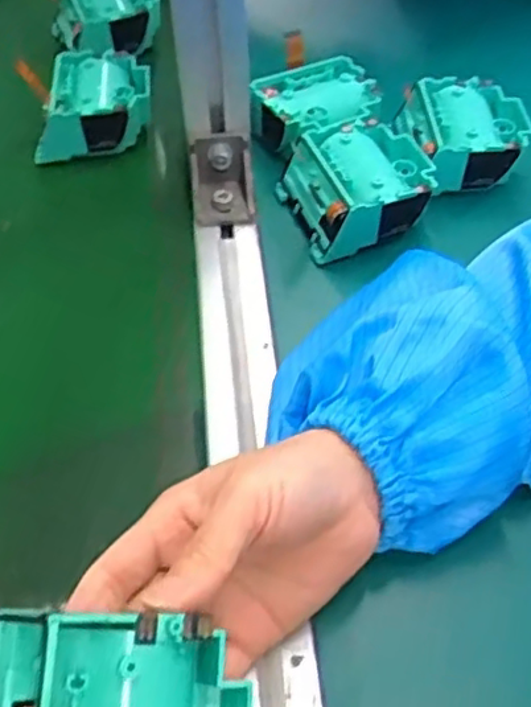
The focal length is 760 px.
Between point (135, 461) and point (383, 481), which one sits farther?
point (135, 461)

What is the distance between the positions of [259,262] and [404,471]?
0.18 meters

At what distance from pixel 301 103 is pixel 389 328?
20.9 cm

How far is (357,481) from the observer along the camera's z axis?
299mm

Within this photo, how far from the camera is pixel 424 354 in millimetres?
312

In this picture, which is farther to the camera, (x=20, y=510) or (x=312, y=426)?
(x=20, y=510)

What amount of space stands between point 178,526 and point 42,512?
112 mm

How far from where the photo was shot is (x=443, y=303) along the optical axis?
321 mm

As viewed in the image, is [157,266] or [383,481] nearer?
[383,481]

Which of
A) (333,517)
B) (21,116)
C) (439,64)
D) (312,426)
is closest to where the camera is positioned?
(333,517)

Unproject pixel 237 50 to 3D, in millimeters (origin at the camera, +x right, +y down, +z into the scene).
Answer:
(-16, -174, 426)

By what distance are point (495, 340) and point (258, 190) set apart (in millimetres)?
217

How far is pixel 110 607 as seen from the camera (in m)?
0.27

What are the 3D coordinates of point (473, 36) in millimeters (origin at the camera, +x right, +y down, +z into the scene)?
(185, -282, 650)

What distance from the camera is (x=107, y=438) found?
0.39m

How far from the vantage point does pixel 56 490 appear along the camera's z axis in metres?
0.38

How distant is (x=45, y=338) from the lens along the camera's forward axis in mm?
437

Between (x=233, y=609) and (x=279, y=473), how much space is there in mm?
56

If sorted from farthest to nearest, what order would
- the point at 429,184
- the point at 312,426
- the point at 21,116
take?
1. the point at 21,116
2. the point at 429,184
3. the point at 312,426

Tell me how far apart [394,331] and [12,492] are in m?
0.20

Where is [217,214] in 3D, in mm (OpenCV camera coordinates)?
(-30, -86, 463)

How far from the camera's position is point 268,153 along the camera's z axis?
19.59 inches
